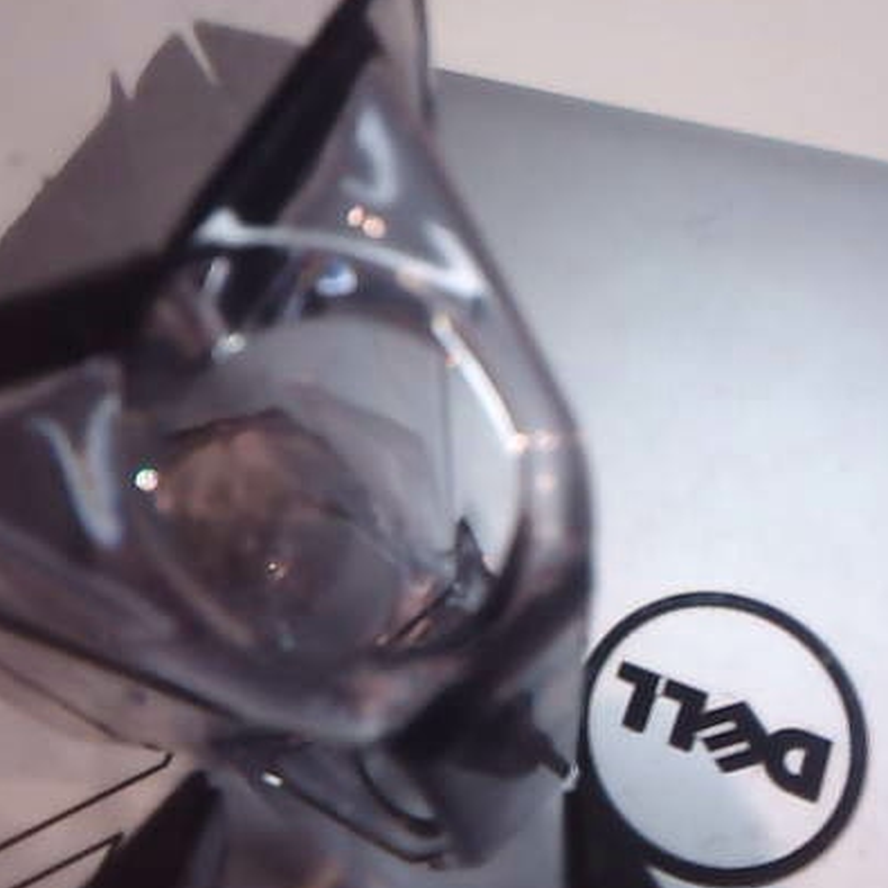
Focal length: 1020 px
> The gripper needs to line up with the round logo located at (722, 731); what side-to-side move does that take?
Right 4.0 centimeters
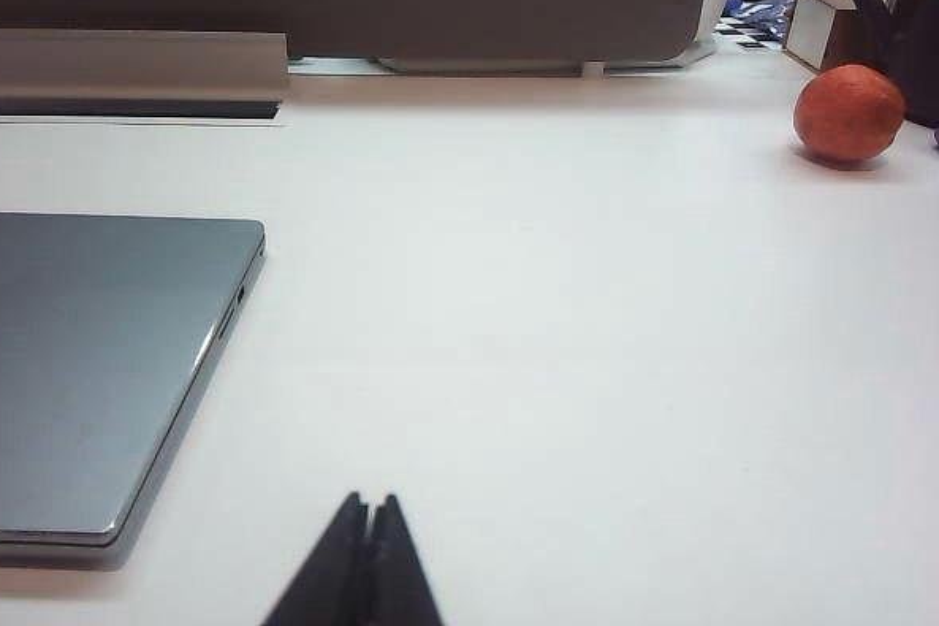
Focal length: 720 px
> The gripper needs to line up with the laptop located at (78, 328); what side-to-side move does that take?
Left 17.0 centimeters
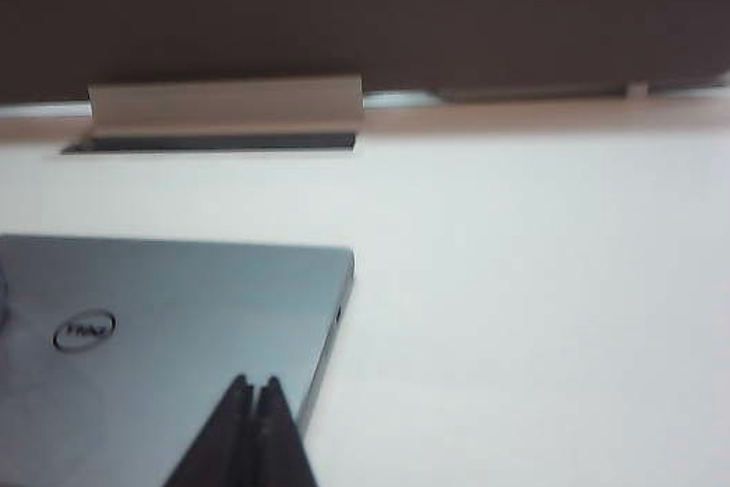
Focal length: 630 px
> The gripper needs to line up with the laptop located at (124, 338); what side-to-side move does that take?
Left 12.2 centimeters
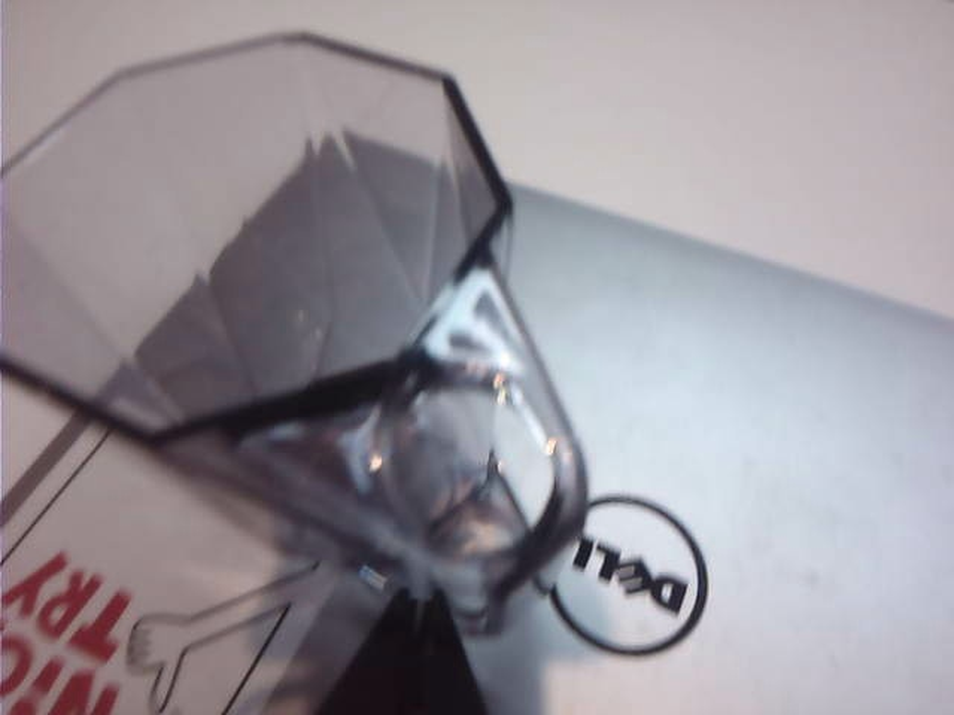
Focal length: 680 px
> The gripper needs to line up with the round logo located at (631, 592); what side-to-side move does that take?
Right 4.4 centimeters
